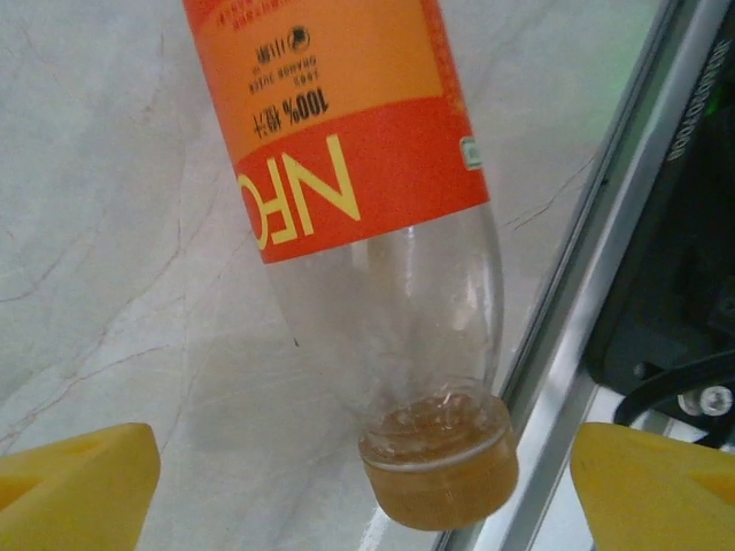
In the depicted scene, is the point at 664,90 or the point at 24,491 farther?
the point at 664,90

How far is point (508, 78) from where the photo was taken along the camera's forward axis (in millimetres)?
147

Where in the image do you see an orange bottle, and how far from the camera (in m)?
(355, 149), 0.083 m

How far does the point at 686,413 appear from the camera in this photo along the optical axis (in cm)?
14.8

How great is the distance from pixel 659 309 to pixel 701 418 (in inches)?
1.53

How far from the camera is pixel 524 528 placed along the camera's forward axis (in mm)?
148

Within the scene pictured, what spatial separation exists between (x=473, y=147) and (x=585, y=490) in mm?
74

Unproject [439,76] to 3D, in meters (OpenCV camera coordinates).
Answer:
(0.015, -0.040, 0.088)

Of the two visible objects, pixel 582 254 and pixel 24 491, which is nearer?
pixel 24 491

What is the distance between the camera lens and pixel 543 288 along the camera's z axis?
0.151 metres

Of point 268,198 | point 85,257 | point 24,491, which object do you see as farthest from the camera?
point 85,257

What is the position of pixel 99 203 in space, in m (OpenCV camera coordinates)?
(-0.079, -0.022, 0.134)

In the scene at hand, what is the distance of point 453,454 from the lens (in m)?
0.105

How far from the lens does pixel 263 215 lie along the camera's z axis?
9.6cm

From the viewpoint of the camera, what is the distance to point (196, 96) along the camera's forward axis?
13.7cm

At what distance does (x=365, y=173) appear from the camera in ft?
0.275

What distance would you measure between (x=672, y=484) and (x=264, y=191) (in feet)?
0.281

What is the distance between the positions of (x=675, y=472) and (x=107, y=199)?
0.495 feet
